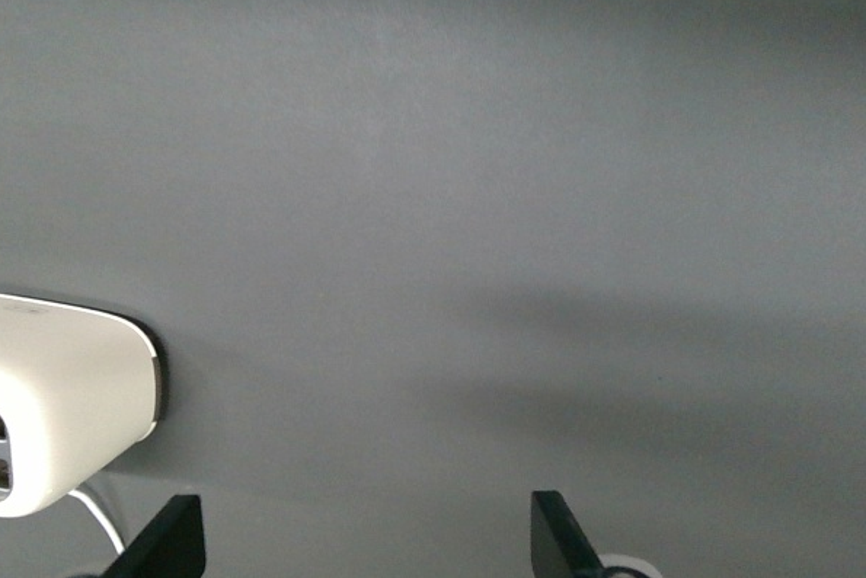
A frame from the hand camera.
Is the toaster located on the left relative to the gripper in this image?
yes

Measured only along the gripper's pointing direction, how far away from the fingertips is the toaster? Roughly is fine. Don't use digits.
twenty-five centimetres

